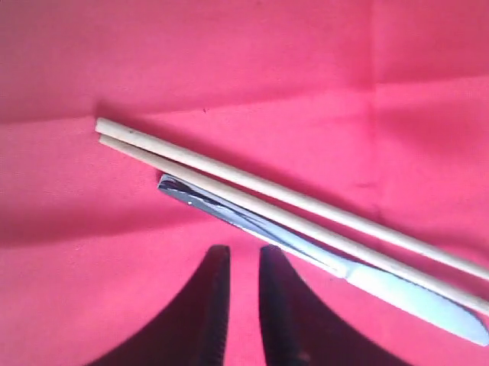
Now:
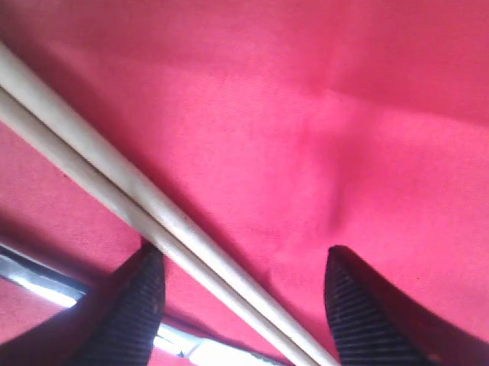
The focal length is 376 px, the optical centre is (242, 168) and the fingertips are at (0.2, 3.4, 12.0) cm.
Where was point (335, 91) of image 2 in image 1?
[383, 83]
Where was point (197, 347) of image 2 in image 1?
[352, 270]
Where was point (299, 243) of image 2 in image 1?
[396, 188]
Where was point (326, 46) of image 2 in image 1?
[367, 59]
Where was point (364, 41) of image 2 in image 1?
[391, 47]
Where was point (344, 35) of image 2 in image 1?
[376, 48]
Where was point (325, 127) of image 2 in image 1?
[385, 106]
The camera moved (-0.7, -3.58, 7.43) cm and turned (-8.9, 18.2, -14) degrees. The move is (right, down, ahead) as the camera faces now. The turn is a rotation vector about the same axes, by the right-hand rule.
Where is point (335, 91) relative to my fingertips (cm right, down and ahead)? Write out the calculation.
Same point in image 1: (383, 83)
Lens distortion: small
Corrected for the turn = (383, 83) rotated by (8.9, -18.2, 14) degrees = (284, 50)
Parallax in x = 284 - 335 = -51 px
Pixels from centre = 284 - 242 = 42 px
Depth = (focal length * move right - pixels from centre * move ahead) / parallax = (376 * (-0.7) - 42 * 7.43) / (-51) = (-263.2 - 312.06) / (-51) = -575.26 / (-51) = 11.3 cm
Right of the camera = (x - centre x) * depth / focal length = (335 - 242) * 11.3 / 376 = 2.8 cm
Down from the camera = (y - centre y) * depth / focal length = (91 - 168) * 11.3 / 376 = -2.3 cm
Offset = (right, down, depth) - fingertips = (2.8, -2.3, 11.3) - (0.2, 3.4, 12.0) = (2.6, -5.7, -0.7) cm
Between the fingers? no
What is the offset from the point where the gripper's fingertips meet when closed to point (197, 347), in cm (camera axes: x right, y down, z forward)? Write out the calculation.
Same point in image 1: (352, 270)
Lens distortion: small
Corrected for the turn = (352, 270) rotated by (8.9, -18.2, 14) degrees = (210, 215)
Parallax in y = 215 - 347 = -132 px
Pixels from centre = 215 - 168 = 47 px
Depth = (focal length * move down - pixels from centre * move ahead) / parallax = (376 * (-3.58) - 47 * 7.43) / (-132) = (-1346.08 - 349.21) / (-132) = -1695.29 / (-132) = 12.8 cm
Right of the camera = (x - centre x) * depth / focal length = (197 - 242) * 12.8 / 376 = -1.5 cm
Down from the camera = (y - centre y) * depth / focal length = (347 - 168) * 12.8 / 376 = 6.1 cm
Offset = (right, down, depth) - fingertips = (-1.5, 6.1, 12.8) - (0.2, 3.4, 12.0) = (-1.7, 2.7, 0.8) cm
Between the fingers? no
